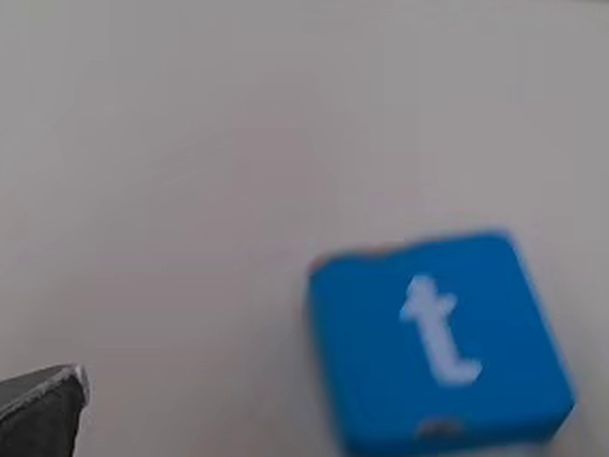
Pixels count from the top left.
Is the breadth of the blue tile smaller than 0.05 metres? yes
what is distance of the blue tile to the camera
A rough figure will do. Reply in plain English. Somewhere near 0.11 metres.
